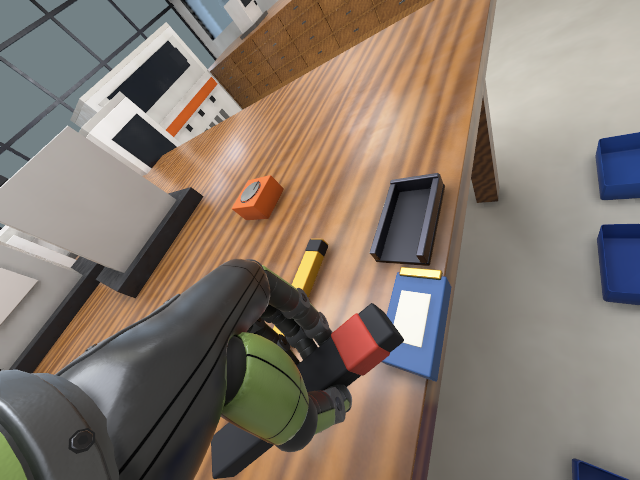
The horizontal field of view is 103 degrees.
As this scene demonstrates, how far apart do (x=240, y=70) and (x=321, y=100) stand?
174.62 inches

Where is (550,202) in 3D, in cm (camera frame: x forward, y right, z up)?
(109.3, 99.2, 16.1)

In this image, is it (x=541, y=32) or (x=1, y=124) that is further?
(x=1, y=124)

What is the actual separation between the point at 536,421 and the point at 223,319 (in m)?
1.123

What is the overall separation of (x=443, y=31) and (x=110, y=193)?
110.3 cm

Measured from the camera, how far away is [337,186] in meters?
0.556

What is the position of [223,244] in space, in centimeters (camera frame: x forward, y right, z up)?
(71.1, -27.0, -1.3)

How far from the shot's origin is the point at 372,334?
0.158 metres

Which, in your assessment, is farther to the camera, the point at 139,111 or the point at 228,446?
the point at 139,111

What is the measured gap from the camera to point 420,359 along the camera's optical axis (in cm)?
26.3

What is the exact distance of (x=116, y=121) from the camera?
206.7 centimetres

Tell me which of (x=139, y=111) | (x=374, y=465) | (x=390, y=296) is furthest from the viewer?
(x=139, y=111)

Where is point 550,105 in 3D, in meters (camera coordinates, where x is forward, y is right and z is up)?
(1.343, 1.219, 0.711)

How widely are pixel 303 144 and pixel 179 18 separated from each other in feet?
22.745

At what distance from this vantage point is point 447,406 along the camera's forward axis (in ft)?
3.028

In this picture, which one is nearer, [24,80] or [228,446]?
[228,446]

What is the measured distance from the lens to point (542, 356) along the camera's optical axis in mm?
854

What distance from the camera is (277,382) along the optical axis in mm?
92

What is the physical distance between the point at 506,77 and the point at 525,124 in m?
0.502

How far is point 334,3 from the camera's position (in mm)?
3070

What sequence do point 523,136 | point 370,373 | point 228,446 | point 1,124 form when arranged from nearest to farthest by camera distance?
point 228,446
point 370,373
point 523,136
point 1,124

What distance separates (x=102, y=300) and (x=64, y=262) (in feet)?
3.522

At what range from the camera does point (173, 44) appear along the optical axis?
3403 millimetres
